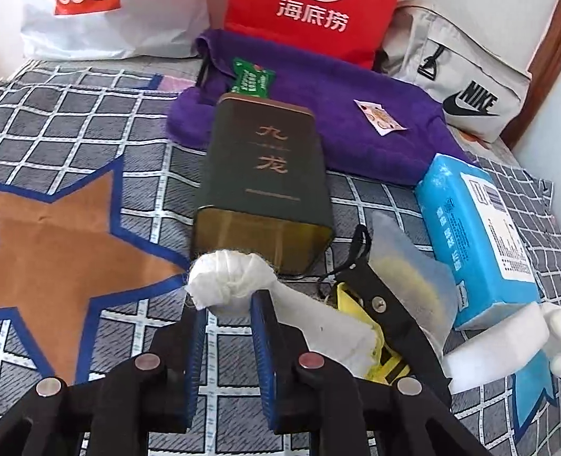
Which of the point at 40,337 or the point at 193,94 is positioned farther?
the point at 193,94

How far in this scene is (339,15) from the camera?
0.368 m

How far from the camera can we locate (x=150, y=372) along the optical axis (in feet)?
0.225

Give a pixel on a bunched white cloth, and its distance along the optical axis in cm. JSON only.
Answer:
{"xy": [232, 281], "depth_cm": 12.1}

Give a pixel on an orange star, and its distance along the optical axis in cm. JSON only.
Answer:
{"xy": [47, 241], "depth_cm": 17.5}

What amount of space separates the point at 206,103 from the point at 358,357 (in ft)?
0.758

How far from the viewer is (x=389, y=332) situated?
168mm

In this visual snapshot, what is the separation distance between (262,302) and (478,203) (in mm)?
243

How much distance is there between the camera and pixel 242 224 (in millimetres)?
174

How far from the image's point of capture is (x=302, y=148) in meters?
0.212

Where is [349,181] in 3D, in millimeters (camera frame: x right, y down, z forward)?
(68, -45, 308)

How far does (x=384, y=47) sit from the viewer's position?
435 millimetres

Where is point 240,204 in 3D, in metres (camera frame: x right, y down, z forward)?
(-0.021, -0.012, 0.168)

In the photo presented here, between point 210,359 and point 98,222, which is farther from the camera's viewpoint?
point 98,222

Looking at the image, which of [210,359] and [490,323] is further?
[490,323]

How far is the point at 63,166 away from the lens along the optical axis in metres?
0.216

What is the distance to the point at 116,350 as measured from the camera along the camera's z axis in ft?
0.506

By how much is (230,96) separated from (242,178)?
0.298 ft

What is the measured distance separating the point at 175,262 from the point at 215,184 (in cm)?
6.3
